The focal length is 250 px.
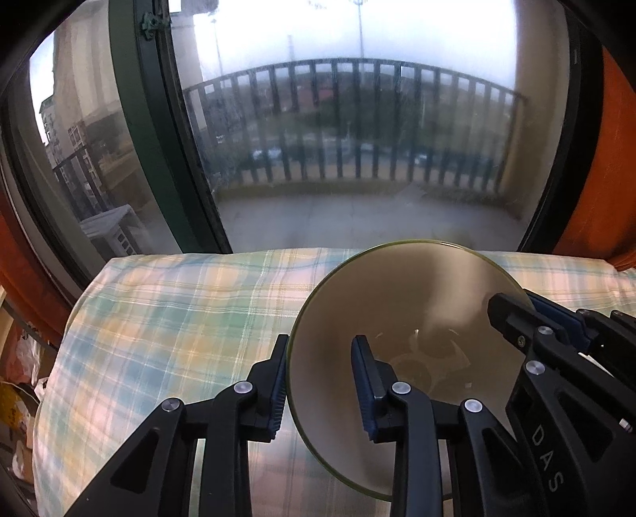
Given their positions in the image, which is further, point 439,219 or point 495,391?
point 439,219

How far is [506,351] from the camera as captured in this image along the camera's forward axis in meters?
0.097

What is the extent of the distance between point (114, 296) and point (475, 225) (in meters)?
0.651

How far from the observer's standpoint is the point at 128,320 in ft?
0.724

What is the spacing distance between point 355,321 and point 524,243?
55.5 cm

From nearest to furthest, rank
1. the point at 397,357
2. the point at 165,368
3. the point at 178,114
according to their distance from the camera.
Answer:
the point at 397,357 → the point at 165,368 → the point at 178,114

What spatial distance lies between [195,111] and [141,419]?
44.1cm

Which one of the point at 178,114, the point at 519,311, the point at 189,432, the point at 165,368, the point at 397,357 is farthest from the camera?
the point at 178,114

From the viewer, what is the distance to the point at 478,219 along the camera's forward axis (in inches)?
16.50

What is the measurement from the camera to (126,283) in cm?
25.9

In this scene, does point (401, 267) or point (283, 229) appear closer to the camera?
point (401, 267)

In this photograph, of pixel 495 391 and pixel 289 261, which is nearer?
pixel 495 391

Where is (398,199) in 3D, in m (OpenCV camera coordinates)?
(0.144, -0.144, 0.419)

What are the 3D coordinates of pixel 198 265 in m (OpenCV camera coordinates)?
(-0.146, -0.014, 0.266)

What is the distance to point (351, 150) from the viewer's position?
1.173 feet

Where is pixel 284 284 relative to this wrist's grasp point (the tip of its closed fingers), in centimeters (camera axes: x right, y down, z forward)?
(-3.6, -2.8, 11.0)

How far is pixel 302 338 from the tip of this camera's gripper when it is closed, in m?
0.028

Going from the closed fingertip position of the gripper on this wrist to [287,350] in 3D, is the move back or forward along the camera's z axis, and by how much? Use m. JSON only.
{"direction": "back", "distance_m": 0.032}

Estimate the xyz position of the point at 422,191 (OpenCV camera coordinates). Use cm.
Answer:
(18.4, -15.7, 39.8)

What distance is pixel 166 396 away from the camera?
0.166 meters

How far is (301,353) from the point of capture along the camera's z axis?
0.102 meters

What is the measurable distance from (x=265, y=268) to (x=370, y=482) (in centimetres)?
22.1

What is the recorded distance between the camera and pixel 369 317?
0.130m

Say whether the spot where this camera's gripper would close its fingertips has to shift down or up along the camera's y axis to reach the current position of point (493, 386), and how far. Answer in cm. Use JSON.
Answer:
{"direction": "down", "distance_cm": 2.5}

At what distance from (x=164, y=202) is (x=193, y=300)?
0.256m

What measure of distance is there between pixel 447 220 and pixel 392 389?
17.97 inches

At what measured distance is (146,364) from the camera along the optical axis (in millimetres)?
185
